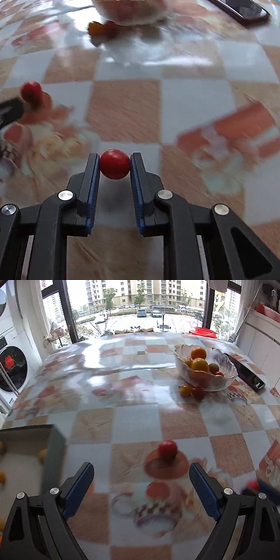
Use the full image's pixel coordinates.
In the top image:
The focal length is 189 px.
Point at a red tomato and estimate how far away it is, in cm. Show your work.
Pixel: (114, 164)
Endpoints: (115, 148), (115, 179)
Span in pixels = 179 - 148 = 31 px
Physical span ~ 2.0 cm
Distance from the camera = focal length * physical span / span in pixels = 189 * 2.0 / 31 = 12.2 cm
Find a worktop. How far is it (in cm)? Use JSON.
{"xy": [195, 99], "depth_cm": 15.1}
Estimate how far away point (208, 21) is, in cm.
20.6
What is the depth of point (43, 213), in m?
0.064
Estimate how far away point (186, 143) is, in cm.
13.3
